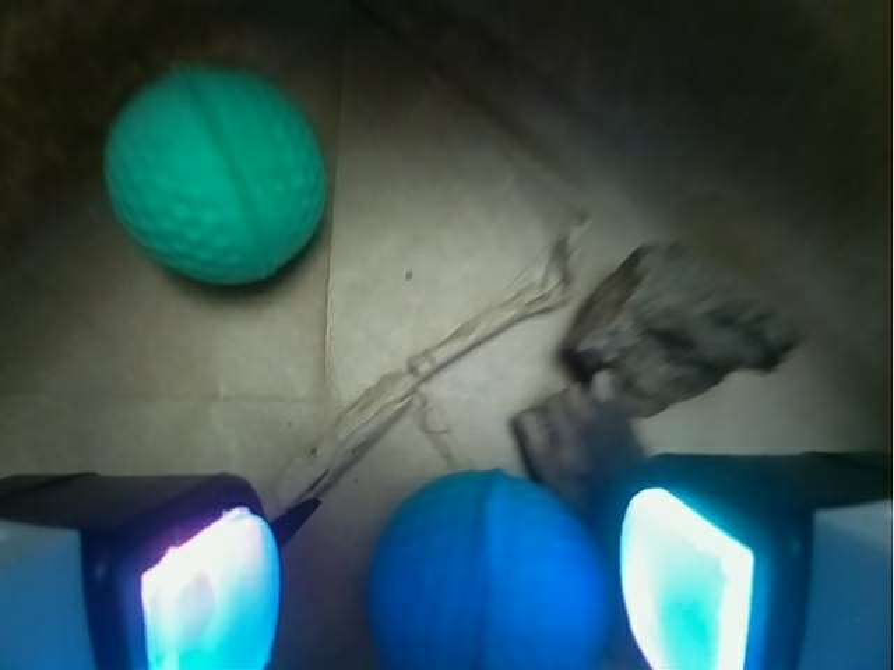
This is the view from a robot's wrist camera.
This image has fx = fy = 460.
(1) If the photo were a map with north at the top, would the green ball at <215, 176> be north of the blue ball at <488, 577>?
Solution: yes
(2) If the frame were rotated by one half-turn, where would the blue ball at <488, 577> sit relative to the green ball at <215, 176>, right or left?
Solution: left
(3) If the photo were read like a map with north at the top, which of the green ball at <215, 176> or the blue ball at <488, 577> would be further south?
Solution: the blue ball
(4) After an up-down flip of the picture, where would the blue ball at <488, 577> sit relative to the green ball at <215, 176>: right or left?
Solution: right
